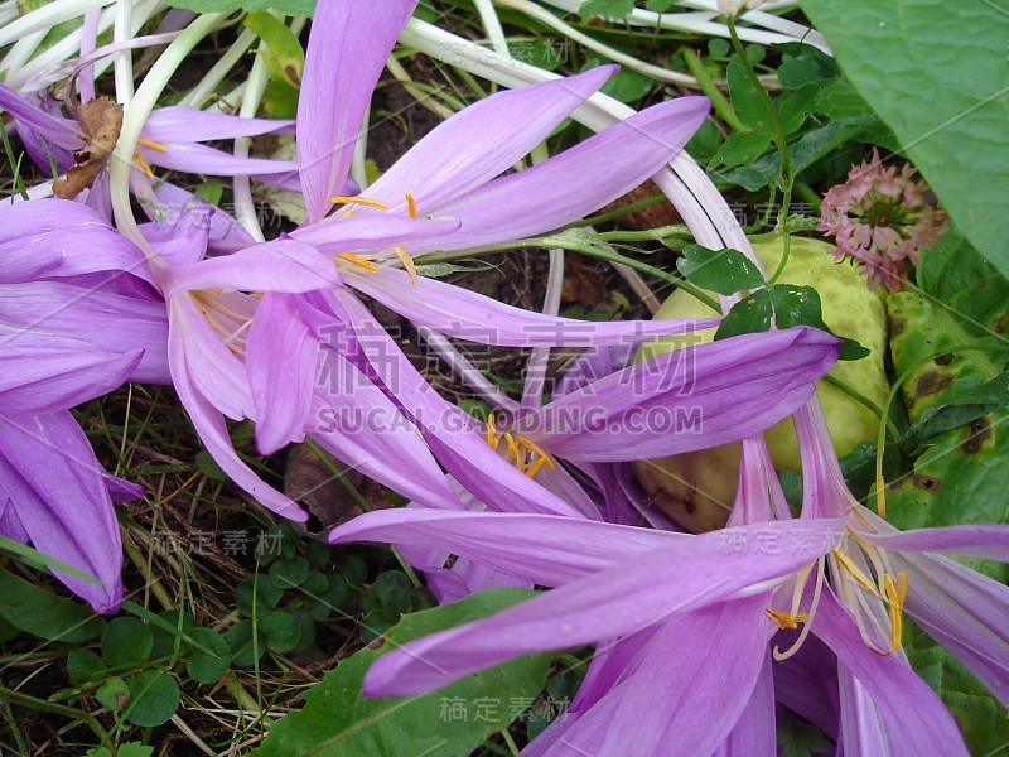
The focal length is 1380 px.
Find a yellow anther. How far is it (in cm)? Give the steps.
Location: (896, 606)
Endpoints: (896, 650), (897, 574)
Size in pixels = √((897 - 896)² + (650 - 574)²) = 76 px
True size ≈ 1.1 cm
Depth = focal length · true size / size in pixels = 1380 · 1.1 / 76 = 20.0 cm
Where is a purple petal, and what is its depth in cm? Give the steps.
Location: (598, 606)
Endpoints: (363, 685), (840, 526)
Size in pixels = √((840 - 363)² + (685 - 526)²) = 503 px
True size ≈ 6.2 cm
Depth = focal length · true size / size in pixels = 1380 · 6.2 / 503 = 17.0 cm
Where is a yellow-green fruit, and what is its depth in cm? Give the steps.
Location: (781, 439)
Endpoints: (672, 515), (864, 278)
Size in pixels = √((864 - 672)² + (515 - 278)²) = 305 px
True size ≈ 5.3 cm
Depth = focal length · true size / size in pixels = 1380 · 5.3 / 305 = 24.0 cm
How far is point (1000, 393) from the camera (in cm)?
22.4
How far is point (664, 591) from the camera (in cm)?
17.7
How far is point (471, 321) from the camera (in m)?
0.22
